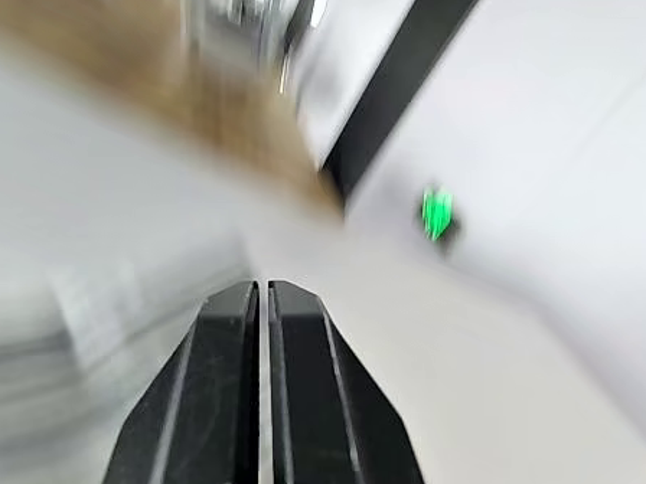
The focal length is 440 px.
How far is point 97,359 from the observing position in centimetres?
21.0

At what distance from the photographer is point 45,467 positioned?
0.518 feet

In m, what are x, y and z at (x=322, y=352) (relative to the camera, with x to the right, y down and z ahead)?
(0.000, 0.018, 0.069)

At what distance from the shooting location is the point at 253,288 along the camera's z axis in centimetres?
9.0

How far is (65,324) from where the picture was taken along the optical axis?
0.21 m

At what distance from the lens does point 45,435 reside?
0.17 m

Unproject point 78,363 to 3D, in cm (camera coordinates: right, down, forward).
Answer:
(-12.1, 6.0, 20.2)

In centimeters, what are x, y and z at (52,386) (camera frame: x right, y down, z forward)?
(-12.4, 6.7, 18.5)

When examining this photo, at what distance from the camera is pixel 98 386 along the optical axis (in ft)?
0.65

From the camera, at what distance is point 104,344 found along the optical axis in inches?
8.61

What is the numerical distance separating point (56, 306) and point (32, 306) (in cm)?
1.2

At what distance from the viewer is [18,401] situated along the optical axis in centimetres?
17.2

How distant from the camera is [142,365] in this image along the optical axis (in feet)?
0.73

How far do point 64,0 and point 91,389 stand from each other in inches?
34.00
